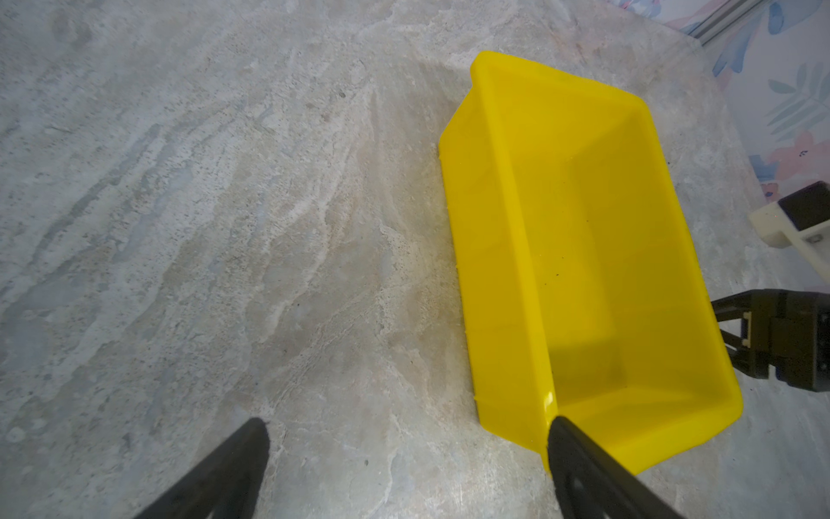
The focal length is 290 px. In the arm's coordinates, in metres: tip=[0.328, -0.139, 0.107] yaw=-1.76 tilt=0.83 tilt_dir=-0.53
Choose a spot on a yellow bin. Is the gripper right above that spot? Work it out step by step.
Yellow bin: pixel (595, 343)
Going straight down, the gripper lands at: (355, 400)
Gap right in the image: about 0.207 m
Gap up in the image: about 0.034 m
Image right, in the arm's axes = (cos(yaw), sin(yaw)) = (cos(-1.76), sin(-1.76)) = (-0.188, -0.982)
Image up, in the arm's axes = (-sin(yaw), cos(yaw)) = (0.982, -0.188)
Move = gap right * image right + gap up * image up = 0.207 * (-0.188, -0.982) + 0.034 * (0.982, -0.188) = (-0.006, -0.210) m
New position = tip + move = (0.328, -0.139) + (-0.006, -0.210) = (0.322, -0.349) m
Length of the move = sqrt((-0.006)^2 + (-0.210)^2) = 0.210 m
Lined up (within 0.02 m)? 0.210 >= 0.02, so no
